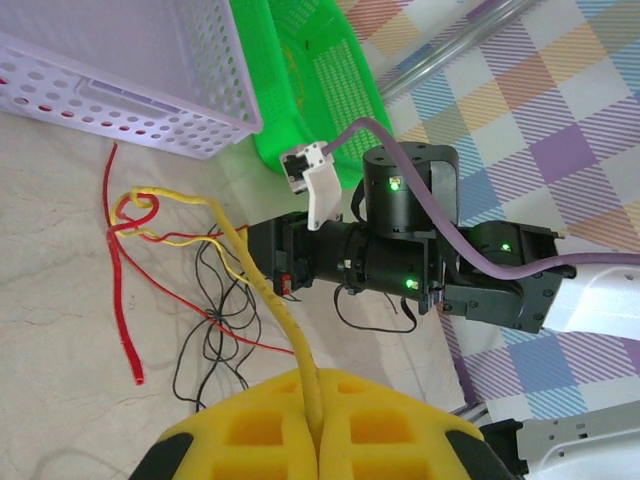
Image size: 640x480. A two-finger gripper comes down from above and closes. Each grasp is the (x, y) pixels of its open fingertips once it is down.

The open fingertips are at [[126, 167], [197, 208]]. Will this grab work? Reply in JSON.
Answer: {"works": false, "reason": "slips"}

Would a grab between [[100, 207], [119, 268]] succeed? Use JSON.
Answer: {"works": false, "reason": "slips"}

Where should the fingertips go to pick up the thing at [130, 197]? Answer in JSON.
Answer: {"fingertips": [[135, 181], [158, 228]]}

